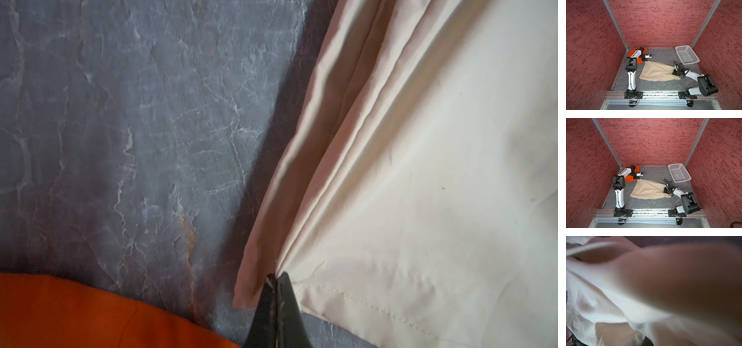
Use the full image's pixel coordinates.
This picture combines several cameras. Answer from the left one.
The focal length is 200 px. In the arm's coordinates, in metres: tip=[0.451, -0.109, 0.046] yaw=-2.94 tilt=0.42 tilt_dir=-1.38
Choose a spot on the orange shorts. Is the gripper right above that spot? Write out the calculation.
Orange shorts: at (76, 313)
Where the gripper would land: (275, 255)
Offset right in the picture ≈ -0.111 m
Offset up in the picture ≈ -0.022 m
Picture right, in the arm's axes = (cos(yaw), sin(yaw)) = (cos(-2.94), sin(-2.94)) = (-0.980, -0.200)
Picture up, in the arm's axes = (-sin(yaw), cos(yaw)) = (0.200, -0.980)
Move = offset right * picture right + offset up * picture up = -0.111 * (-0.980, -0.200) + (-0.022) * (0.200, -0.980) = (0.104, 0.044) m
Goal = tip + move = (0.451, -0.109) + (0.104, 0.044) = (0.555, -0.065) m
Length of the move = sqrt(0.104^2 + 0.044^2) = 0.113 m
Lined up (within 0.02 m)? 0.113 >= 0.02, so no
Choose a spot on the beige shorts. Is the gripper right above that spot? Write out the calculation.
Beige shorts: at (423, 181)
Where the gripper would land: (275, 255)
Offset right in the picture ≈ 0.080 m
Offset up in the picture ≈ 0.046 m
Picture right, in the arm's axes = (cos(yaw), sin(yaw)) = (cos(-2.94), sin(-2.94)) = (-0.980, -0.200)
Picture up, in the arm's axes = (-sin(yaw), cos(yaw)) = (0.200, -0.980)
Move = offset right * picture right + offset up * picture up = 0.080 * (-0.980, -0.200) + 0.046 * (0.200, -0.980) = (-0.069, -0.061) m
Goal = tip + move = (0.451, -0.109) + (-0.069, -0.061) = (0.382, -0.170) m
Length of the move = sqrt((-0.069)^2 + (-0.061)^2) = 0.092 m
Lined up (within 0.02 m)? 0.092 >= 0.02, so no
